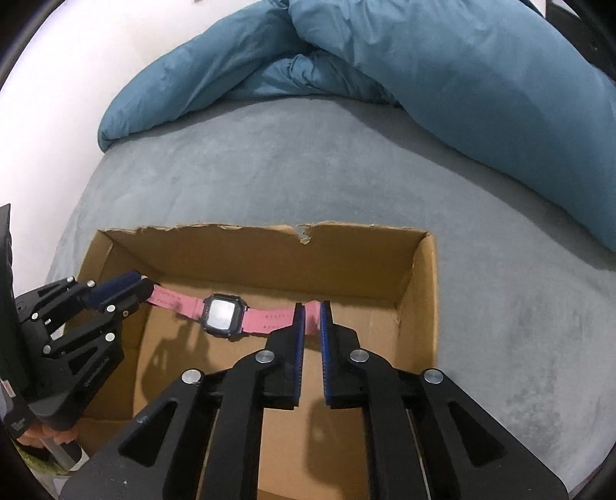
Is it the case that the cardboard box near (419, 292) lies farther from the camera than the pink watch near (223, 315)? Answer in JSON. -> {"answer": false}
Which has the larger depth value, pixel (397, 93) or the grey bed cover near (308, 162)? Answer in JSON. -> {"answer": "grey bed cover near (308, 162)"}
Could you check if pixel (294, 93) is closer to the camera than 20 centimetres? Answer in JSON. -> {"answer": false}
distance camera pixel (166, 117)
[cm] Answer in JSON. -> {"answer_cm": 43.3}
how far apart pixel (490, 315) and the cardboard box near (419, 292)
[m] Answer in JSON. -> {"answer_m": 0.129}
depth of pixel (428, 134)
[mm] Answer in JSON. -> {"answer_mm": 281}
